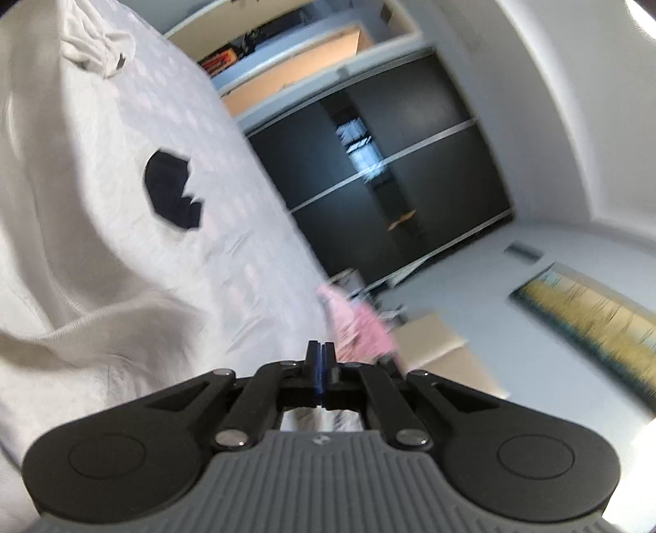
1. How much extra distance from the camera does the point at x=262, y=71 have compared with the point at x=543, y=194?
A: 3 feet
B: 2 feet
A: 3 feet
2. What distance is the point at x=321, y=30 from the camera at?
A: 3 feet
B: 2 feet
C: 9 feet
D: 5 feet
C: 9 feet
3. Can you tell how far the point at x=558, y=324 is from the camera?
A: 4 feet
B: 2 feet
A: 4 feet
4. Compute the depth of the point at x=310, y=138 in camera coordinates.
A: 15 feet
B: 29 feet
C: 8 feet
C: 8 feet
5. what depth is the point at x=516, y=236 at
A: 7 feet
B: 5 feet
A: 7 feet
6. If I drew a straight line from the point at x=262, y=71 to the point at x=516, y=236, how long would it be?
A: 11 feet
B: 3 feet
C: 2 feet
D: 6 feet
A: 11 feet
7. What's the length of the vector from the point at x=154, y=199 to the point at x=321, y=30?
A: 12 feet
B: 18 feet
A: 12 feet
